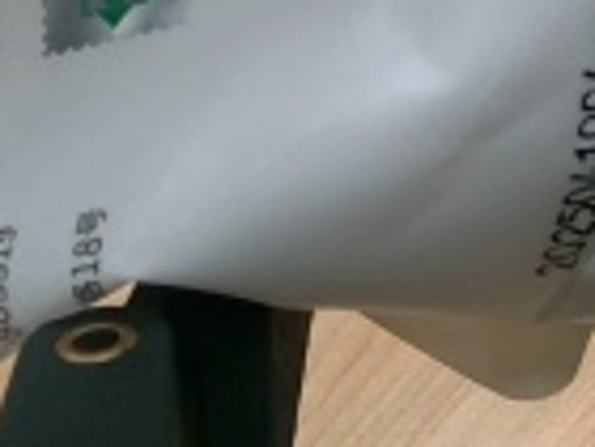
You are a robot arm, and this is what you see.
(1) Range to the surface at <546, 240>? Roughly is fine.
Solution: 7 centimetres
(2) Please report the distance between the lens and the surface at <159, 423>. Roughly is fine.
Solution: 6 centimetres
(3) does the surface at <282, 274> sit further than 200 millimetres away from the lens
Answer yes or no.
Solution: No
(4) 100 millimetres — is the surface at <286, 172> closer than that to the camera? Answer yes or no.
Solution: Yes
